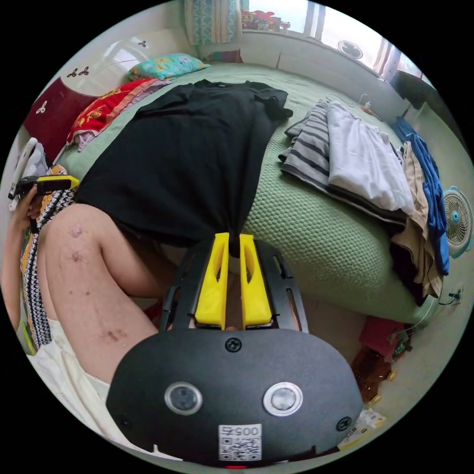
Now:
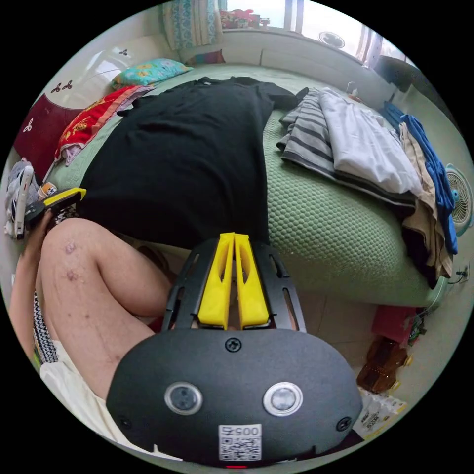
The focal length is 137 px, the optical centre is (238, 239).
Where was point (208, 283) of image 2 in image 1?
moved
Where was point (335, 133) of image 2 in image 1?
[334, 149]
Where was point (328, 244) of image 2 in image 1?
[313, 250]
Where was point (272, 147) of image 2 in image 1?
[274, 158]
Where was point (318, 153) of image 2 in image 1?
[316, 167]
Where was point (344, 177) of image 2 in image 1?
[337, 191]
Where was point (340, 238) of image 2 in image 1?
[325, 246]
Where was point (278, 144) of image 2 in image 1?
[280, 156]
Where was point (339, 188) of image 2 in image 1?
[331, 201]
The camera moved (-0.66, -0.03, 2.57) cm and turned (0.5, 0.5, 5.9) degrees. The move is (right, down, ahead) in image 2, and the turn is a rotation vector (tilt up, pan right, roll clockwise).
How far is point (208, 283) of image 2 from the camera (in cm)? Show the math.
In image 1: it moved, so can't triangulate
Depth ~ 7.5 cm
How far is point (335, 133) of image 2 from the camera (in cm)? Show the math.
In image 1: (334, 149)
Lens distortion: too large to triangulate
Depth ~ 14.1 cm
